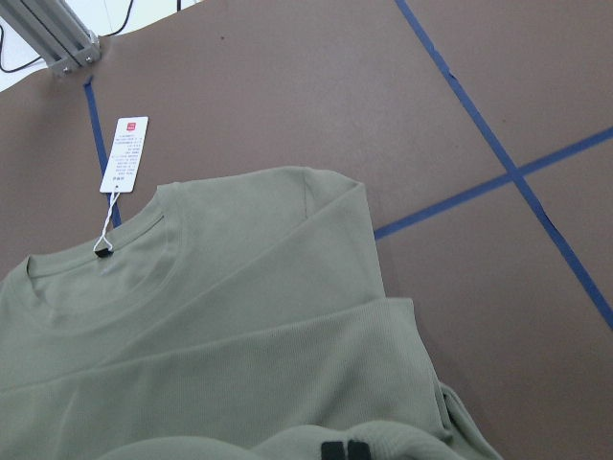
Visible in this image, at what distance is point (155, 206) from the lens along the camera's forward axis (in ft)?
1.593

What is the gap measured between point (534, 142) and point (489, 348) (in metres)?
0.207

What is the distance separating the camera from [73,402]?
0.421 meters

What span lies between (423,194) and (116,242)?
0.327m

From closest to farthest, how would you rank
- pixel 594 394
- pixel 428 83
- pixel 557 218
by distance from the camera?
pixel 594 394
pixel 557 218
pixel 428 83

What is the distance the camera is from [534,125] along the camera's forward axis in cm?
44.1

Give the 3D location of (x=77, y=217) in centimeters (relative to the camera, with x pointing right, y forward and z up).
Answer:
(-26.1, 50.0, 1.3)

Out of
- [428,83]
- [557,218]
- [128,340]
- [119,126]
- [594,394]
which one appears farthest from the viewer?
[119,126]

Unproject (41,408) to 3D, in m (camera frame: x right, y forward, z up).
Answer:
(-0.256, 0.424, -0.173)

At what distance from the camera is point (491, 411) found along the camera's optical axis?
357mm

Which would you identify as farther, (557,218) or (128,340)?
(128,340)

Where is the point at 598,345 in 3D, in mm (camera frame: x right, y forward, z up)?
(237, 360, -95)

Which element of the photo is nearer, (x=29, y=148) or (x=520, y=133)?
(x=520, y=133)

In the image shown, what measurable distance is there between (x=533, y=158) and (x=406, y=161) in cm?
12.0

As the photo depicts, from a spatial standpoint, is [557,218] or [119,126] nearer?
[557,218]

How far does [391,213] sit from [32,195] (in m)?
0.419

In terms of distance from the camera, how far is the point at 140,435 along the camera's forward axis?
0.397m

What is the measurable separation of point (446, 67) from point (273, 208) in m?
0.245

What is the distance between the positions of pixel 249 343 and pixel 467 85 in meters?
0.348

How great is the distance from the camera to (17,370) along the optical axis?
0.442m

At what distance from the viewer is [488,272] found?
398mm

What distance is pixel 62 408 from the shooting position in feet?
1.379

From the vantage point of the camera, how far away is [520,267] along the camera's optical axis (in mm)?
394
